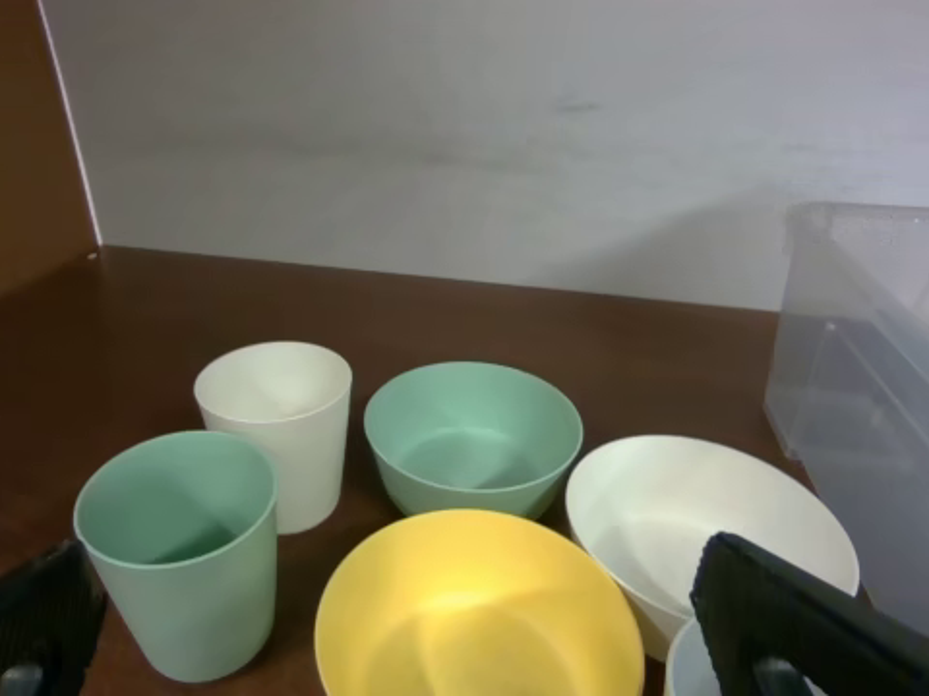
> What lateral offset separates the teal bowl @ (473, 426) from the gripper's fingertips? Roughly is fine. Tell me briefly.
It's 4 cm right.
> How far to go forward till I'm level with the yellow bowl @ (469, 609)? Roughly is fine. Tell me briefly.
13 cm or so.
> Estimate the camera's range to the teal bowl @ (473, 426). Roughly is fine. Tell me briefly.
Estimated at 41 cm.
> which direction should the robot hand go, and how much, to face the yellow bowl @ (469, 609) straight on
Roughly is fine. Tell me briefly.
Shift it 3 cm right and 16 cm down.
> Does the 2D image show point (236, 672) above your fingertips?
No.
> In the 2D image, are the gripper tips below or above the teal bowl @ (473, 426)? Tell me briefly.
In the 2D image, the gripper tips are below the teal bowl @ (473, 426).
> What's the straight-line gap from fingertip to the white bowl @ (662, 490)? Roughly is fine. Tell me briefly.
Estimated at 29 cm.
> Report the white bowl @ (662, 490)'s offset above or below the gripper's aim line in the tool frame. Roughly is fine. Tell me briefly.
The gripper should go 15 cm down.
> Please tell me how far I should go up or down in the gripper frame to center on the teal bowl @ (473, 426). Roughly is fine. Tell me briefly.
Move the gripper 15 cm down.
